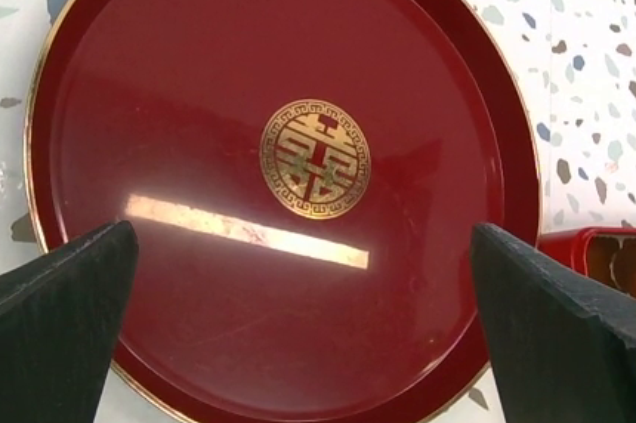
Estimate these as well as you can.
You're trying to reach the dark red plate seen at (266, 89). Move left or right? Left.
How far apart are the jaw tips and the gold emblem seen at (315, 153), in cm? 18.7 cm.
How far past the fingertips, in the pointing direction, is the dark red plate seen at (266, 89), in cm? 16.2 cm.
